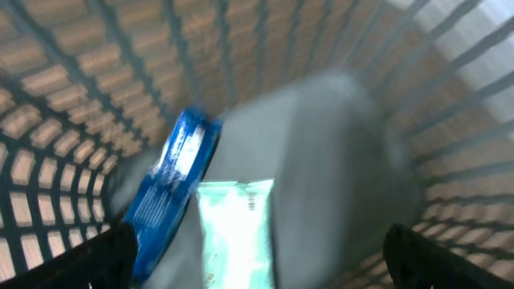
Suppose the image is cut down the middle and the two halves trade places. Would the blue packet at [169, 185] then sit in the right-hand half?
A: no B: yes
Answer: B
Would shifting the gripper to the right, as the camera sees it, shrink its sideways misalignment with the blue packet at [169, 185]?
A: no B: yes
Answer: A
